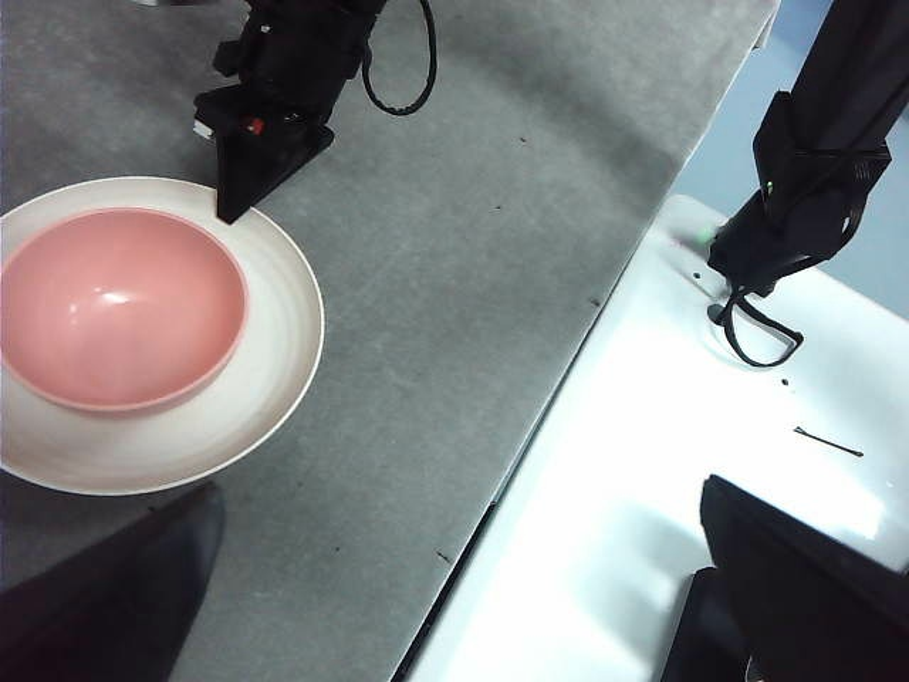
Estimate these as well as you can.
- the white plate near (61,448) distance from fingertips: 30.5 cm
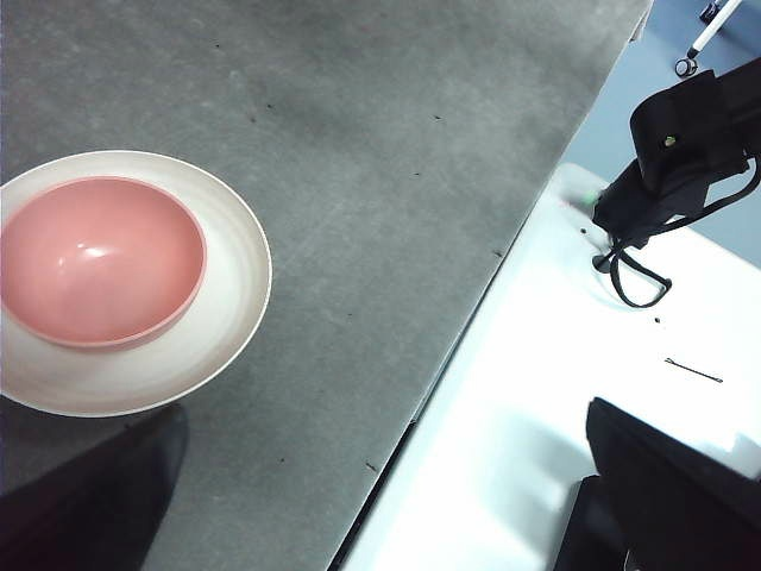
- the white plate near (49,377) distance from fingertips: 30.4 cm
